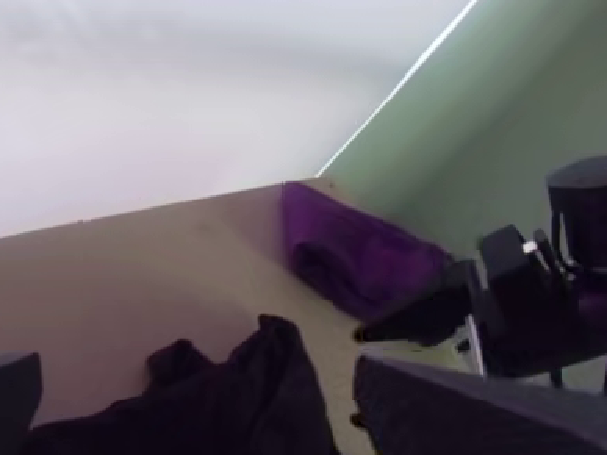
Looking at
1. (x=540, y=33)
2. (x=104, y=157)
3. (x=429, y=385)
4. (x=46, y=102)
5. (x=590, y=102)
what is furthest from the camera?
(x=590, y=102)

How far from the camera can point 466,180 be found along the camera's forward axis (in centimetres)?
197.2

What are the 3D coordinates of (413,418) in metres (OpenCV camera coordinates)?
(0.020, 0.033, 0.090)

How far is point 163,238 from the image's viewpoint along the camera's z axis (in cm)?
54.4

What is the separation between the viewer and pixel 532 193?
6.053 ft

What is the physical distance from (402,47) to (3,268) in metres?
0.78

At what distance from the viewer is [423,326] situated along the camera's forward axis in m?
0.39

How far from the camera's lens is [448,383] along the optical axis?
8.3 centimetres

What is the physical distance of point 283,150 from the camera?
97.7 centimetres

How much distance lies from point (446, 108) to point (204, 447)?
48.22 inches

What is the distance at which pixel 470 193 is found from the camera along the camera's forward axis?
6.496ft

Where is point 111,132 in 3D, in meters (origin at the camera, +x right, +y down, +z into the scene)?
(-0.225, -0.115, 0.606)

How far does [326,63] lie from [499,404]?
0.80m

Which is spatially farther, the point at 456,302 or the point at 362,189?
the point at 362,189

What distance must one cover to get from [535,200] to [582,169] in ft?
5.49

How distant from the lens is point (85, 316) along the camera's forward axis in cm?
42.7

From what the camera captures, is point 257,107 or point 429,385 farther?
point 257,107

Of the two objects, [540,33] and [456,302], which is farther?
[540,33]

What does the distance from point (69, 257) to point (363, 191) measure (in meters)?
1.17

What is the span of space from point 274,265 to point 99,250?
0.22 metres

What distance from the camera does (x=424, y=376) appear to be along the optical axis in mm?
89

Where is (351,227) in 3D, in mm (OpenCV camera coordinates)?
(62, 0, 695)

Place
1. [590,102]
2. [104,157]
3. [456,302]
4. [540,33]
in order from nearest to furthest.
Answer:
[456,302], [104,157], [540,33], [590,102]
